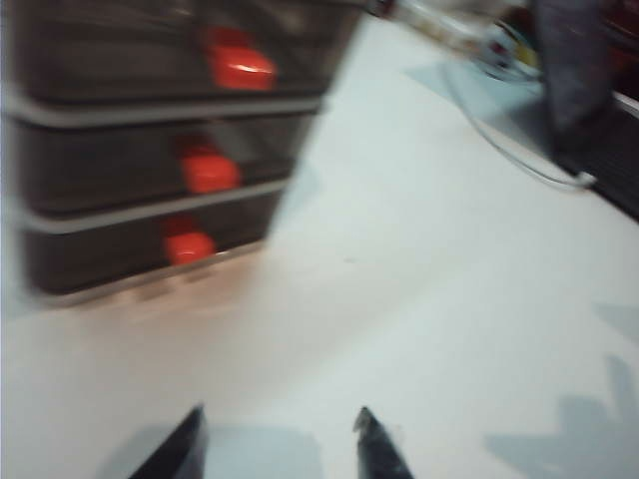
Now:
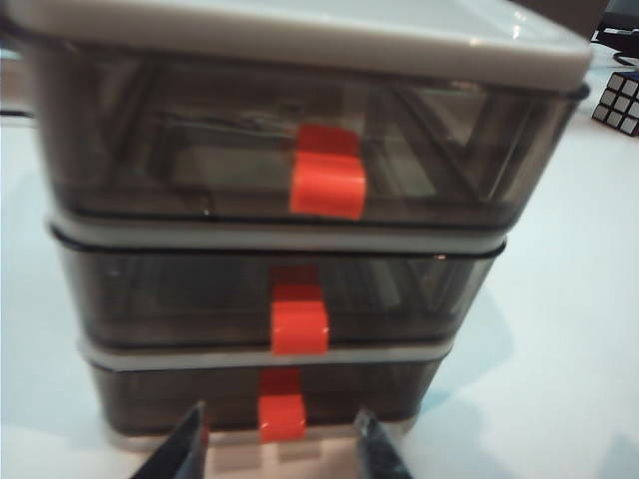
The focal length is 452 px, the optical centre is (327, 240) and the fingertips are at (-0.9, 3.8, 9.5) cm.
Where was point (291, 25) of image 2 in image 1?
out of view
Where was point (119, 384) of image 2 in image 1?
[58, 248]
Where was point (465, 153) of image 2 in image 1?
[295, 42]
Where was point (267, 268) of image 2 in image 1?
[167, 137]
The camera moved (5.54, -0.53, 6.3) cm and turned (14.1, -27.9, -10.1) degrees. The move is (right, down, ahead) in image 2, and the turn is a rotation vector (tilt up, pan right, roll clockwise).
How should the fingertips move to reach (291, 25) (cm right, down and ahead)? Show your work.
In image 1: out of view, so can't triangulate
Depth ≈ 9.4 cm
Right of the camera = (x - centre x) * depth / focal length = (291 - 327) * 9.4 / 452 = -0.7 cm
Down from the camera = (y - centre y) * depth / focal length = (25 - 240) * 9.4 / 452 = -4.5 cm
From the fingertips = (right, down, depth) - fingertips = (-0.7, -4.5, 9.4) - (-0.9, 3.8, 9.5) = (0.2, -8.3, -0.1) cm
Between the fingers? no
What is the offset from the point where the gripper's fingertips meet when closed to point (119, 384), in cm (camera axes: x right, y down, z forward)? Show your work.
In image 1: (58, 248)
Lens distortion: small
Without the rotation = (58, 248) rotated by (-14.1, 27.9, 10.1) degrees = (294, 330)
Shift in x = 294 - 119 = 175 px
Pixels from centre = 294 - 327 = -33 px
Depth = (focal length * move right - pixels from centre * move ahead) / shift = (452 * 5.54 - (-33) * 6.3) / 175 = (2504.08 - (-207.9)) / 175 = 2711.98 / 175 = 15.5 cm
Right of the camera = (x - centre x) * depth / focal length = (119 - 327) * 15.5 / 452 = -7.1 cm
Down from the camera = (y - centre y) * depth / focal length = (384 - 240) * 15.5 / 452 = 4.9 cm
From the fingertips = (right, down, depth) - fingertips = (-7.1, 4.9, 15.5) - (-0.9, 3.8, 9.5) = (-6.2, 1.1, 6.0) cm
Between the fingers? no
